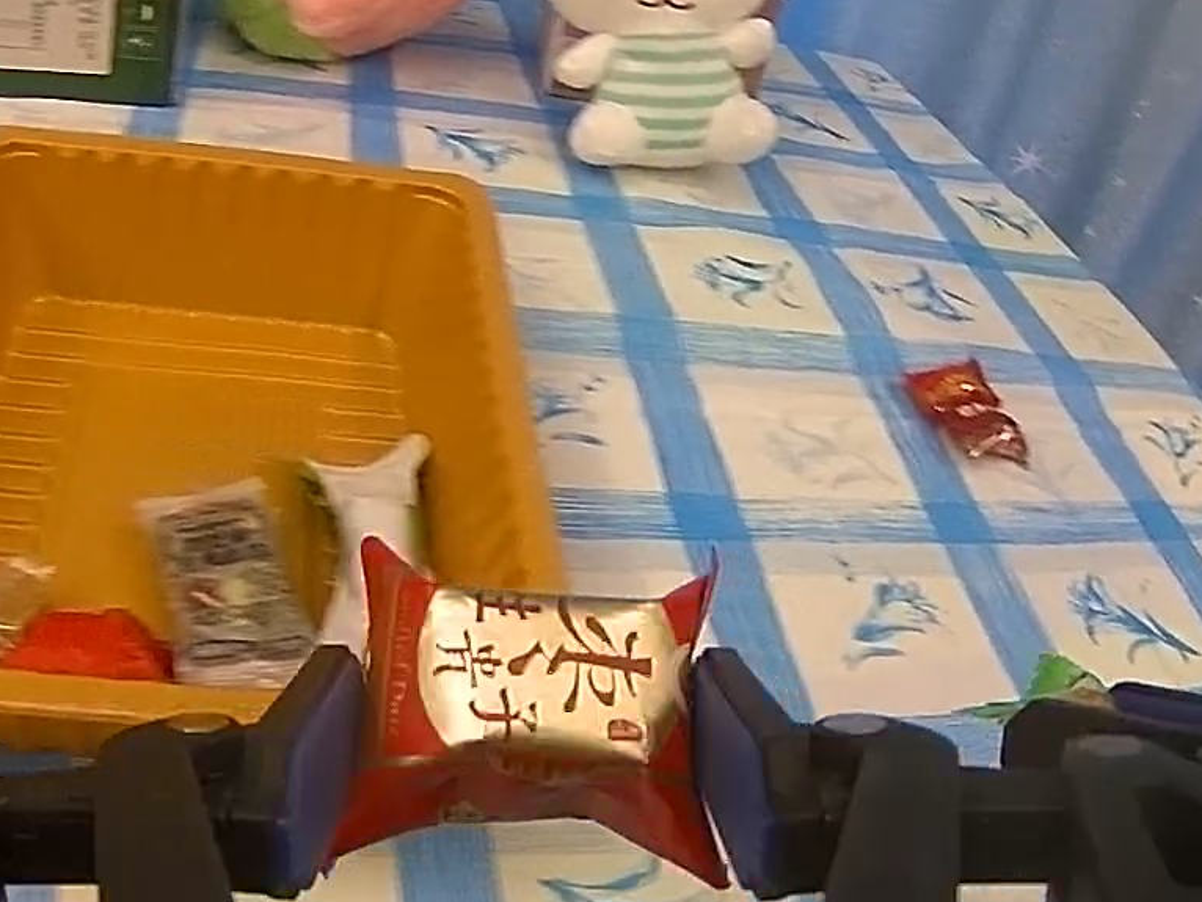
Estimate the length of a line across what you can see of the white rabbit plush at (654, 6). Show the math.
True size ≈ 11.5 cm
Edges: (554, 9), (761, 3)
Size in the image = sqrt((761 - 554)^2 + (9 - 3)^2) = 207 px
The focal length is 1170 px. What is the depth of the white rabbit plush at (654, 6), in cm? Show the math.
Distance from the camera = focal length * true size / size in the image = 1170 * 11.5 / 207 = 65.0 cm
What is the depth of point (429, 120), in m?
0.65
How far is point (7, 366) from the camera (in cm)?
41.9
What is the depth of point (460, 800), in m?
0.14
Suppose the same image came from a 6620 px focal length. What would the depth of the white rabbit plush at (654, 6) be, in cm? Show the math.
Distance from the camera = focal length * true size / size in the image = 6620 * 11.5 / 207 = 367.8 cm
